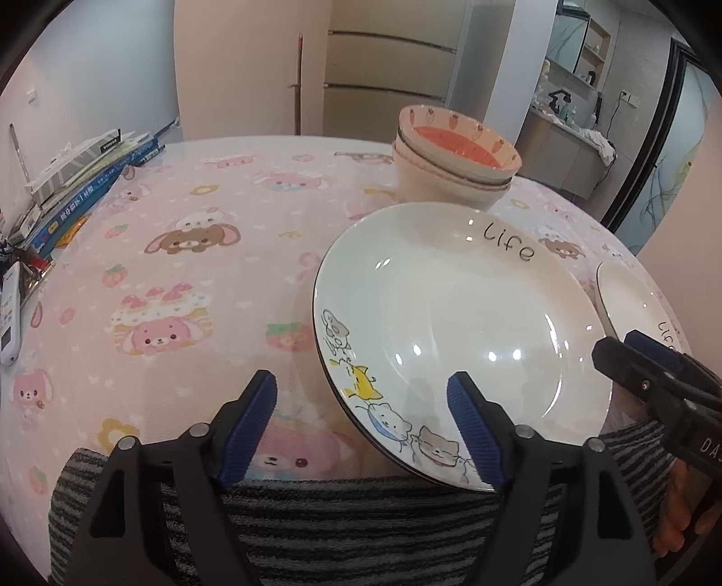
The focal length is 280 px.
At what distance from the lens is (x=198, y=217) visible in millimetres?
230

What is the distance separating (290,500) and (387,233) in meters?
0.17

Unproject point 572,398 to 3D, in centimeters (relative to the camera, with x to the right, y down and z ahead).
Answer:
(13.7, 6.3, 13.0)

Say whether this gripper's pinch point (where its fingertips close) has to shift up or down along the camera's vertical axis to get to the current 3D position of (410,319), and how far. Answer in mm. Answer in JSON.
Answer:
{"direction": "up", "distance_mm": 24}

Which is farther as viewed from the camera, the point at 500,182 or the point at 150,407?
the point at 500,182

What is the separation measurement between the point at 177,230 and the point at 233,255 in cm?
8.0

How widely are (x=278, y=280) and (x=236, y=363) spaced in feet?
0.23

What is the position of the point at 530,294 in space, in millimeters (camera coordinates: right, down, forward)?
(137, -5, 191)

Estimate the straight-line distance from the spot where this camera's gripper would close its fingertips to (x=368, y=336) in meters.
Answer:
0.03

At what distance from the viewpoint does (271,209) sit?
9.63 inches

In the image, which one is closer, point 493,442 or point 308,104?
point 493,442

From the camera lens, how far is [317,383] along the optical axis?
14.9 cm

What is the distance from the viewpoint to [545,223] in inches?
12.24

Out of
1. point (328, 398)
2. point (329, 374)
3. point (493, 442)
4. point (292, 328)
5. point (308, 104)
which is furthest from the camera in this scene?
point (308, 104)

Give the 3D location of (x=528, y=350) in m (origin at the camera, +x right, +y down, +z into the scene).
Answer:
(0.117, 0.034, 0.164)

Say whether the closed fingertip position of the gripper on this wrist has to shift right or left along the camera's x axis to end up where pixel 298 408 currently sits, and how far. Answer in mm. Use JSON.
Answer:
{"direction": "left", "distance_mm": 32}

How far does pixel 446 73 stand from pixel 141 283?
124.5 cm

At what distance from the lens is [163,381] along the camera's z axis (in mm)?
132

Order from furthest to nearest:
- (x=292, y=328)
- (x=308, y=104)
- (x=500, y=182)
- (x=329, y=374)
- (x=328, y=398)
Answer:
(x=308, y=104) → (x=500, y=182) → (x=292, y=328) → (x=328, y=398) → (x=329, y=374)

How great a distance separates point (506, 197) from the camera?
33.4cm

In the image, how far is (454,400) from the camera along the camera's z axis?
102mm

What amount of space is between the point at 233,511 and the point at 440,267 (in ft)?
0.65

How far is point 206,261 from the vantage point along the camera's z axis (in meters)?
0.20

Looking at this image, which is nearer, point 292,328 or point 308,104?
point 292,328

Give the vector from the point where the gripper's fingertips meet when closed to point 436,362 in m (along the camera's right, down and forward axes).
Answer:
(0.045, 0.000, 0.022)

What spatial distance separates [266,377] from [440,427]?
8.5cm

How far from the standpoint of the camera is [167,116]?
2.25m
